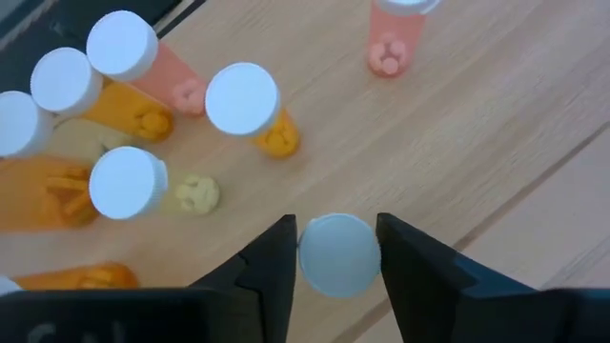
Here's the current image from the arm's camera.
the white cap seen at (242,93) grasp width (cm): 2.7
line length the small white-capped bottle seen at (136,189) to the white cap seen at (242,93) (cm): 5.0
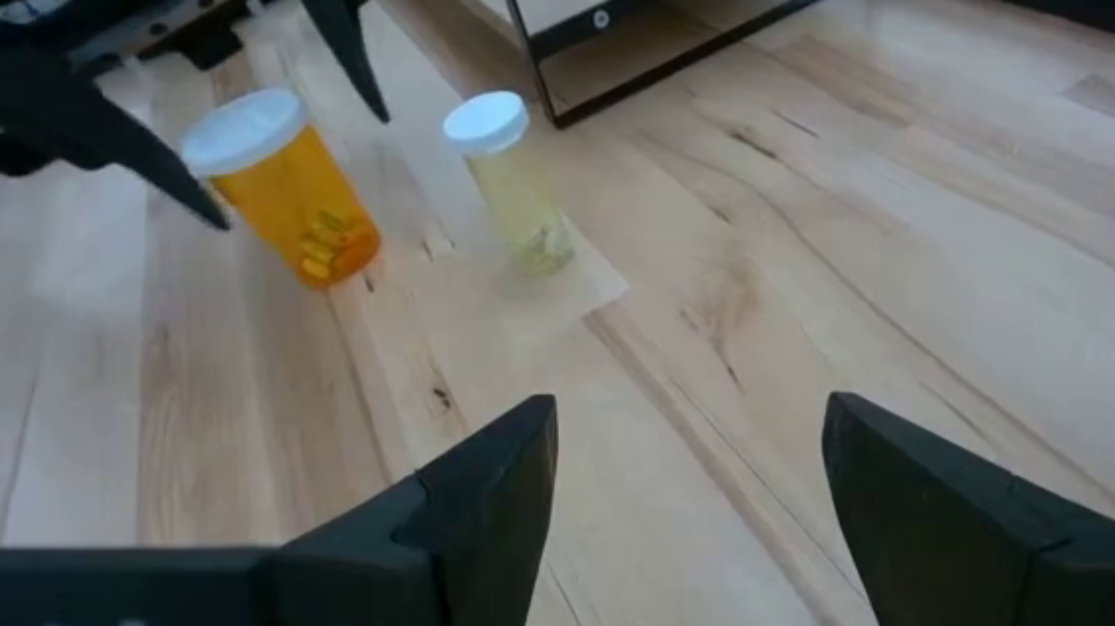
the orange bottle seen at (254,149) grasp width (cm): 3.9
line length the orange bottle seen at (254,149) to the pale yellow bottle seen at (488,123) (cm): 8.7
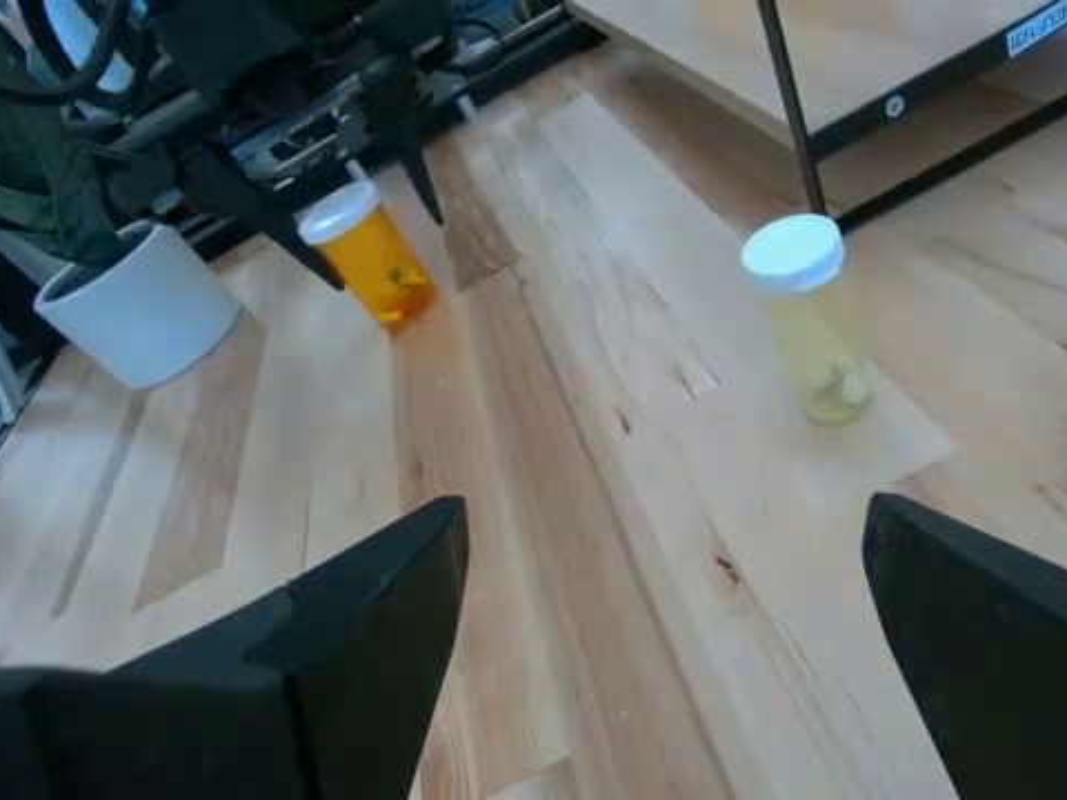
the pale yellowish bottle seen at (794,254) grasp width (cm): 2.3
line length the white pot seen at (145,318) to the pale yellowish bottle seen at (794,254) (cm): 42.5
